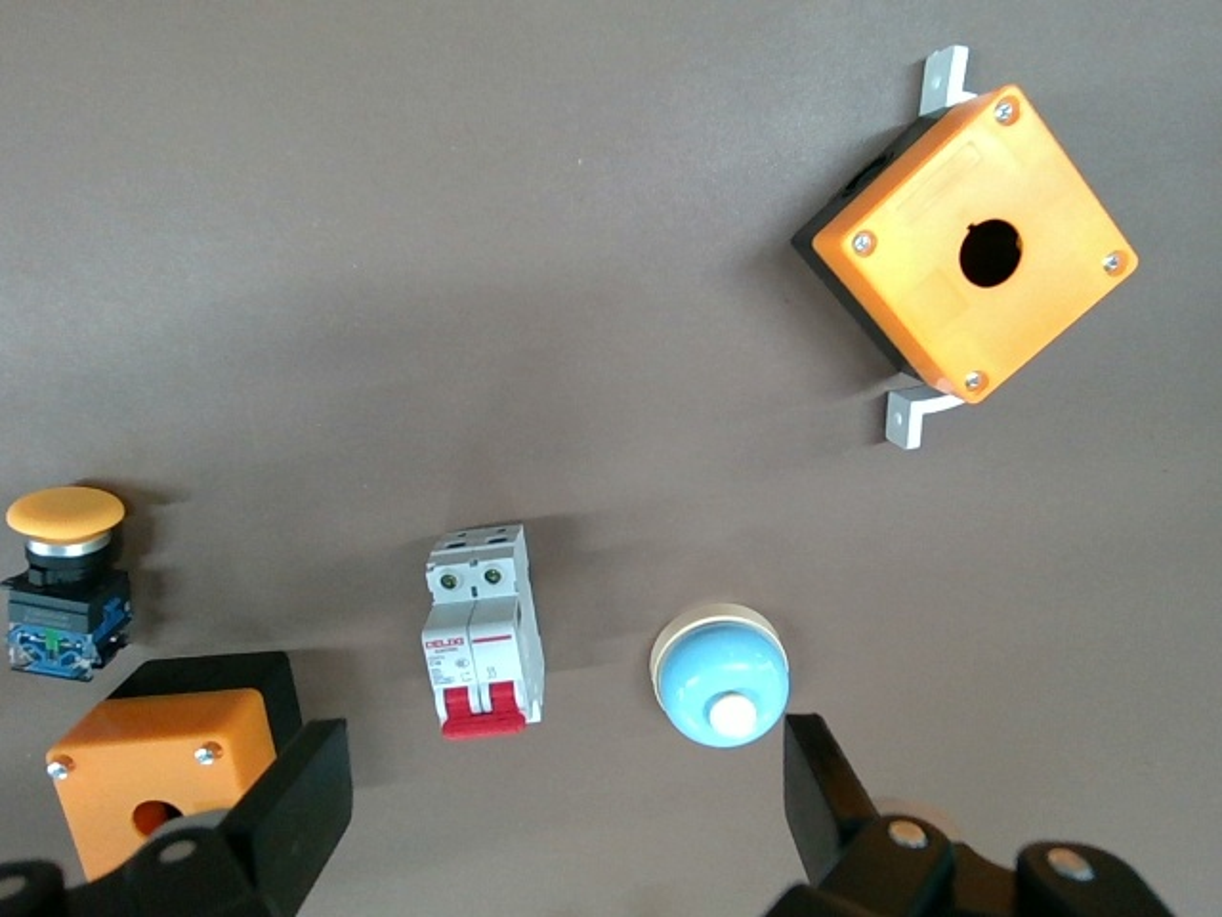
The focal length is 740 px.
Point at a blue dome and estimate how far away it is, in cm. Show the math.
Location: (720, 673)
Edge pixels: (719, 604), (719, 747)
Size in pixels = 747 - 604 = 143 px
True size: about 6.3 cm
Depth = focal length * true size / size in pixels = 740 * 6.3 / 143 = 32.6 cm
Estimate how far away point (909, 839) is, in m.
0.102
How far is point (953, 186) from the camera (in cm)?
23.6
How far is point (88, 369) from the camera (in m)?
0.307
